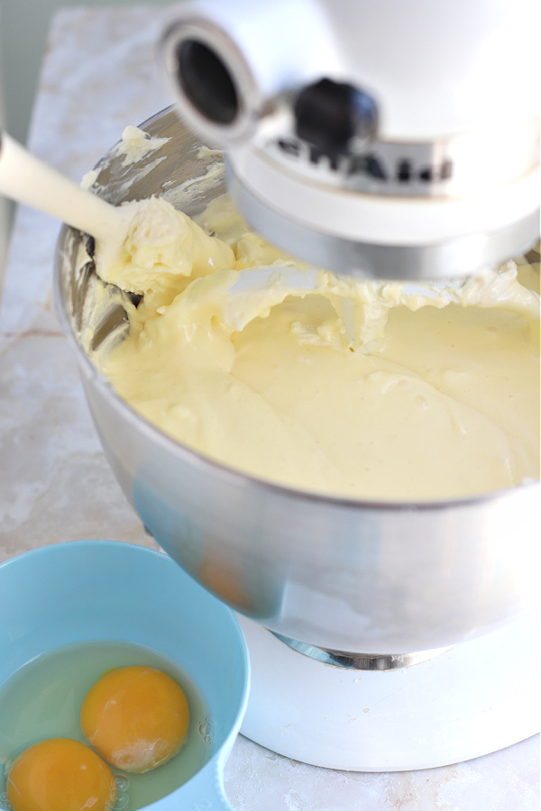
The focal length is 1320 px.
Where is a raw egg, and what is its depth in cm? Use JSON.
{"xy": [135, 717], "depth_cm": 58.1}
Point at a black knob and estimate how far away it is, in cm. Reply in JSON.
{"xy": [334, 115], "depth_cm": 38.9}
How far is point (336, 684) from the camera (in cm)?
62.4
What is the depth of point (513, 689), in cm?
62.7
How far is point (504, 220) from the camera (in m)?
0.433
